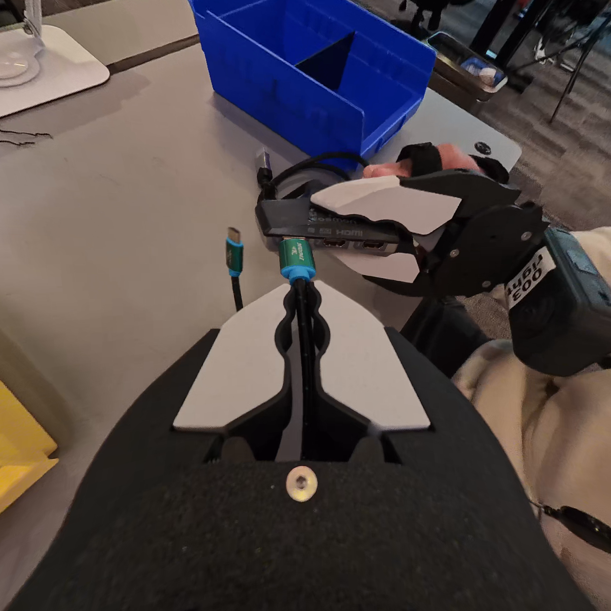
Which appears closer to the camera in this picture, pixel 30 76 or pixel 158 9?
pixel 30 76

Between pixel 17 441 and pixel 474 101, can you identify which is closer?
pixel 17 441

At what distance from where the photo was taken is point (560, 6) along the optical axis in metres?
1.100

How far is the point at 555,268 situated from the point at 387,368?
0.448ft

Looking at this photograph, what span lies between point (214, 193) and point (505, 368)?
0.434 m

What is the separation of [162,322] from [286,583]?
0.916 feet

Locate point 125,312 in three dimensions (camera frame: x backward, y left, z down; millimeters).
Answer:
(-271, 190, 7)

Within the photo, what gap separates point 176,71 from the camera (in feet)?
1.398

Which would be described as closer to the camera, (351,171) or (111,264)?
(111,264)

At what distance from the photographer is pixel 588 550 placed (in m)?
0.196

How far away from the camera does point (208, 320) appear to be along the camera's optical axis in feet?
0.921

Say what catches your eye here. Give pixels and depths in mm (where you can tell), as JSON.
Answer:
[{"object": "green HDMI plug", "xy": [295, 257], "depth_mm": 141}, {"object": "dark switch", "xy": [291, 220], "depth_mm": 160}, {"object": "blue divided bin", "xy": [307, 76]}]

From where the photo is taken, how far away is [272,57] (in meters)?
0.313

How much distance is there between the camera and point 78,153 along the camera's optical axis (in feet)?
1.099

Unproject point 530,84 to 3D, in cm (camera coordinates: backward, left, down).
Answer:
(-203.2, -178.2, -175.5)

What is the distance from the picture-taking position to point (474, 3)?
2.416 meters

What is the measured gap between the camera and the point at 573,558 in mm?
201

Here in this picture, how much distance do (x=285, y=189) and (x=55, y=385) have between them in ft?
1.114
